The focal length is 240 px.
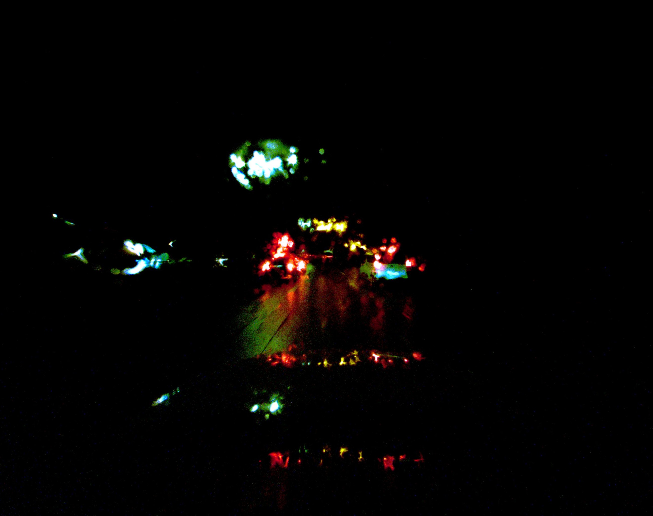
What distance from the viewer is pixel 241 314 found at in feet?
22.0

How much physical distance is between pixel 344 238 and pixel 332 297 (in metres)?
61.9

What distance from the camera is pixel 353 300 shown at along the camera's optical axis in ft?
27.1

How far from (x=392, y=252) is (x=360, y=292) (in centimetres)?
236

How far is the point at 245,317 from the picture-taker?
6360 mm

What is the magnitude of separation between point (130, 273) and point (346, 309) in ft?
69.4

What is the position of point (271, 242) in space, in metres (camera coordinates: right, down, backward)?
(-7.20, -1.64, -29.54)

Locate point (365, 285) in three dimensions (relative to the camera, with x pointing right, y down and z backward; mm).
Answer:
(1555, 1293, -11061)

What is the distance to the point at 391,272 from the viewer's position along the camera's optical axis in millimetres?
11013

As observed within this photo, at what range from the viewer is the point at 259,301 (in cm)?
841

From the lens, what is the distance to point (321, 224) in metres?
39.2

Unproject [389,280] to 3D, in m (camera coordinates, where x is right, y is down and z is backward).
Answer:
(2.63, 1.05, -10.94)

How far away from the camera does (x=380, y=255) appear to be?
11.1 meters

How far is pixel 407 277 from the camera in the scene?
36.2 feet

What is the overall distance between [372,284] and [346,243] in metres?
60.8

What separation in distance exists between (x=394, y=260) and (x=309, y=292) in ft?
13.4

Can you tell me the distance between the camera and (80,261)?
5066 cm
